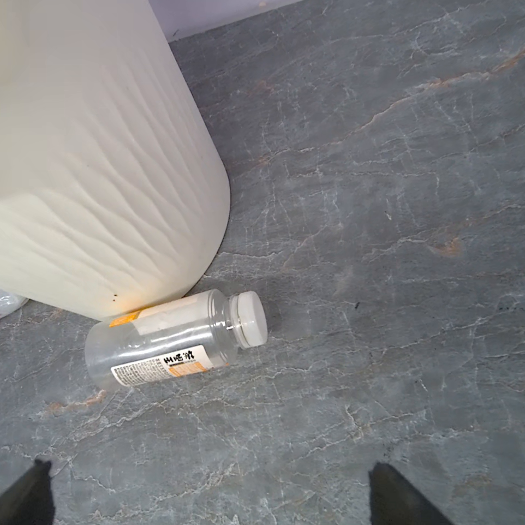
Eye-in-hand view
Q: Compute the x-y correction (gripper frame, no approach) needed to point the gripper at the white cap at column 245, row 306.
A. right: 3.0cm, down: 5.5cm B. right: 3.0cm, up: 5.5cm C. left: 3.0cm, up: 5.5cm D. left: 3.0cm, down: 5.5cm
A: A
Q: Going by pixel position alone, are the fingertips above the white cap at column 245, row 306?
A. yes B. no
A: B
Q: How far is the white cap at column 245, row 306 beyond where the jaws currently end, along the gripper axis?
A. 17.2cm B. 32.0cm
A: A
